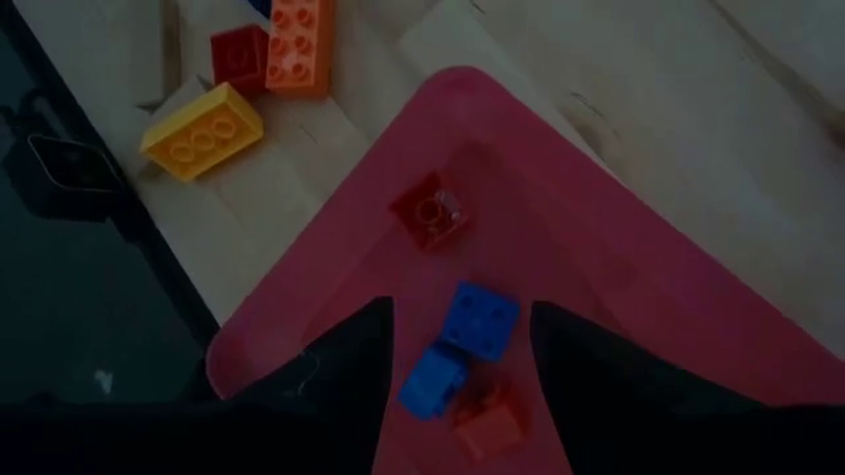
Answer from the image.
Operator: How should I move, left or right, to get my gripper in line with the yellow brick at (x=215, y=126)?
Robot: left
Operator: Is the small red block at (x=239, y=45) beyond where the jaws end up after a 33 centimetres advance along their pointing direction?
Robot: no
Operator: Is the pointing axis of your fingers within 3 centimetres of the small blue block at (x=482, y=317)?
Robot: no
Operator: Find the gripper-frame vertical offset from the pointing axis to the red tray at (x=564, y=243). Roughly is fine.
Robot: down 3 centimetres
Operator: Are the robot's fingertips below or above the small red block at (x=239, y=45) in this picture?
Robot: below
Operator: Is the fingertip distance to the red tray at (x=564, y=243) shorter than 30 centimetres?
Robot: yes
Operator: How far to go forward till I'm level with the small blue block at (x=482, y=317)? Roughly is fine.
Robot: 9 centimetres
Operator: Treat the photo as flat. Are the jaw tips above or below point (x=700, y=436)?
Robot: above
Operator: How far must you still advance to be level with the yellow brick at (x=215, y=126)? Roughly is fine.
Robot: 16 centimetres
